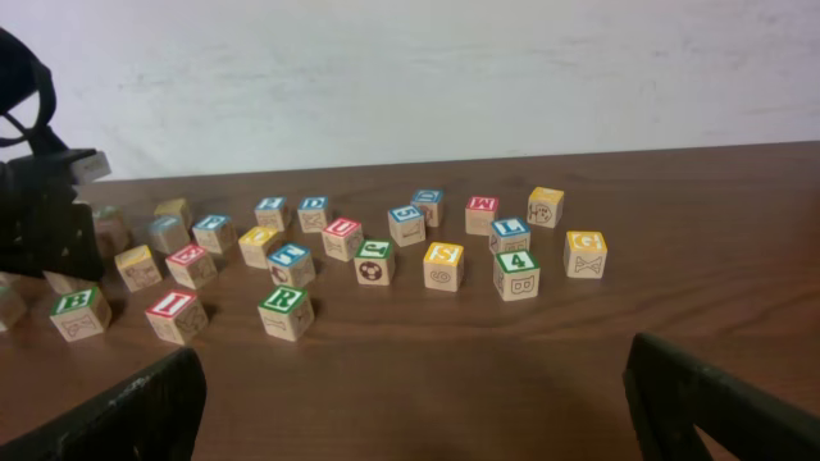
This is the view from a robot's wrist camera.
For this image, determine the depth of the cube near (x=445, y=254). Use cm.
Roughly 36.3 centimeters
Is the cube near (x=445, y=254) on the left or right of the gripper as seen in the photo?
Right
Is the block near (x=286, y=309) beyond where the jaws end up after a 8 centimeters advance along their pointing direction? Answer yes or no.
Yes
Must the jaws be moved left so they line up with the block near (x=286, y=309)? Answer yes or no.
Yes
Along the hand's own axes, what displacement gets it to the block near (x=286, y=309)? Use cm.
9.3 centimeters to the left, 11.8 centimeters down, 19.3 centimeters forward
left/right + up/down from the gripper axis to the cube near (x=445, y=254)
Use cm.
3.2 centimeters to the right, 10.0 centimeters down
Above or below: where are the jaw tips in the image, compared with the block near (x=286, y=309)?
Below
